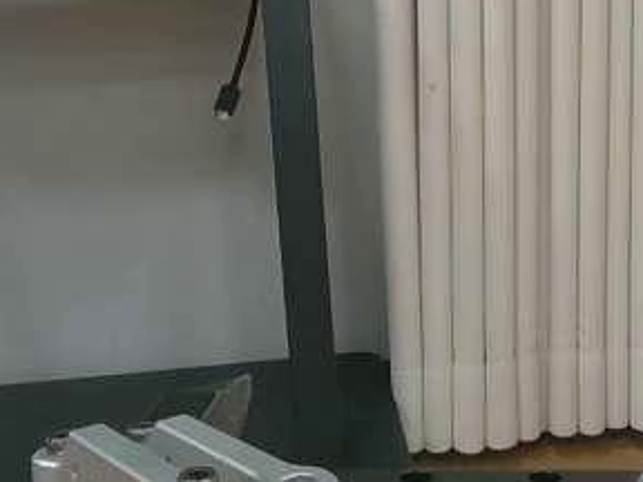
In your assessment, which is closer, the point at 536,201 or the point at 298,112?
the point at 298,112

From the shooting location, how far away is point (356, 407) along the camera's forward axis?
927 mm

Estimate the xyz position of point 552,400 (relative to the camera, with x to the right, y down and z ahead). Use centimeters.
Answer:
(25.4, 17.4, 94.3)

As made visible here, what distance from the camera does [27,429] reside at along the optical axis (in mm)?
943

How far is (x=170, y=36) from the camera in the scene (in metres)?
0.966

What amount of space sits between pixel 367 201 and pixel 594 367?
314 millimetres

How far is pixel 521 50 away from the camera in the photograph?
0.831 metres

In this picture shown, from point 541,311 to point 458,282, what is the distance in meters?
0.102

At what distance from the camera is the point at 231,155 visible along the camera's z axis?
3.308 feet

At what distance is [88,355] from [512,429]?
0.504m

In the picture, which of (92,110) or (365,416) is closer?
(365,416)

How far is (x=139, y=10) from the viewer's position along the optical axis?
957 mm

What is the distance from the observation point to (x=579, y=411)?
3.101ft

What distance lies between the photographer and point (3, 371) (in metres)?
1.079

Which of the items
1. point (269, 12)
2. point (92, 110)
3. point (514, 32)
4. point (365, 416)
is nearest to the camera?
point (269, 12)

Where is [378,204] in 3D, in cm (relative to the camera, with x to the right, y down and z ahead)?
(6.7, -4.3, 100.4)

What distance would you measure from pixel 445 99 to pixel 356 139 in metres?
0.174

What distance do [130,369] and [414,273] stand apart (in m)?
0.386

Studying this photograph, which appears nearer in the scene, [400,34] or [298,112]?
[298,112]

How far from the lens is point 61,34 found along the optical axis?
3.163 feet

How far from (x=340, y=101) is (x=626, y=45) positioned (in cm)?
32.1

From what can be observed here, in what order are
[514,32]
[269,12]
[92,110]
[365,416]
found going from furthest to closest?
[92,110]
[365,416]
[514,32]
[269,12]

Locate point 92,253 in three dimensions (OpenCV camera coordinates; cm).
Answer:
(-26.0, 1.2, 104.1)
